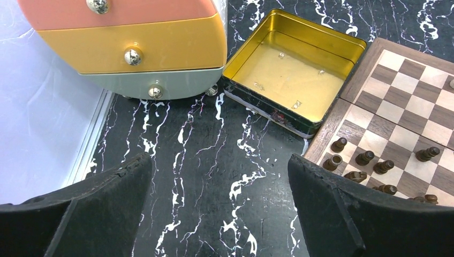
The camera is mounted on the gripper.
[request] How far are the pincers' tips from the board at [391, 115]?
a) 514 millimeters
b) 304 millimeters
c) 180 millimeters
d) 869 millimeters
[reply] b
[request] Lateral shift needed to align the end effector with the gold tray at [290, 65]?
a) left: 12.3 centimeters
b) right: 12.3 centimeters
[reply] b
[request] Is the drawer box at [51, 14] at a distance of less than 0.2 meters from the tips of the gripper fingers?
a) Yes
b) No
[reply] b
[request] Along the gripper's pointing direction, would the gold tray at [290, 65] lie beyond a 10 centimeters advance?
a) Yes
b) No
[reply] a
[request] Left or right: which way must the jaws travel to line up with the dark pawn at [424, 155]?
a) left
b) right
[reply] b
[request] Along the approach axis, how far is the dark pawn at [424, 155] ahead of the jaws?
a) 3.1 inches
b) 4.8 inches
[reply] a
